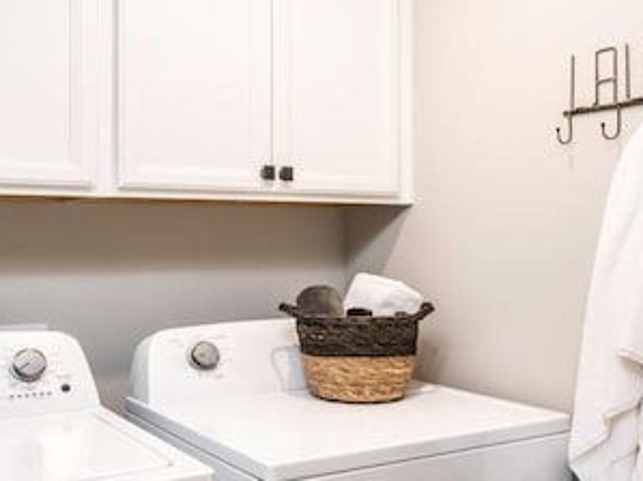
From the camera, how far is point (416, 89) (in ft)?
7.56

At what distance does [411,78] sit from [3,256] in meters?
1.22

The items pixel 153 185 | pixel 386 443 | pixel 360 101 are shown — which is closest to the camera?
pixel 386 443

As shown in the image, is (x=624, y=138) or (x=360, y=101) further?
(x=360, y=101)

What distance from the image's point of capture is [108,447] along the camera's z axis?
1504 mm

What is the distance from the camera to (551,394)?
74.4 inches

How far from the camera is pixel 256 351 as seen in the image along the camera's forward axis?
208cm

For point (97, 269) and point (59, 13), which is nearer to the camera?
point (59, 13)

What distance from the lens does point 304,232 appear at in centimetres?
255

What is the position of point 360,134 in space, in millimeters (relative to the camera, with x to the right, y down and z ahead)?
(108, -297, 2225)

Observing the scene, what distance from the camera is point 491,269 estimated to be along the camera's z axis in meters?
2.05

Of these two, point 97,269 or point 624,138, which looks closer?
point 624,138

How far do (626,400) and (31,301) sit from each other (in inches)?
57.5

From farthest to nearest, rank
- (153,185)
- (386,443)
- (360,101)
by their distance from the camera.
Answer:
(360,101) > (153,185) > (386,443)

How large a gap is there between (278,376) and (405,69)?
3.10 ft

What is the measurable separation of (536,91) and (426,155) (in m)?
0.42

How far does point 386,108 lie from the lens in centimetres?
228

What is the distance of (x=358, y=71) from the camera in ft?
7.29

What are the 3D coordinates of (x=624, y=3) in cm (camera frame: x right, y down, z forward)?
(65, -51, 171)

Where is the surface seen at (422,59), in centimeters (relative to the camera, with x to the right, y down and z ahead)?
(29, -52, 228)

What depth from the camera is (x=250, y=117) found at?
203 centimetres

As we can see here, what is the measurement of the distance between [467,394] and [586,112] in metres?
0.77

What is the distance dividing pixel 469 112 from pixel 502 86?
0.41ft
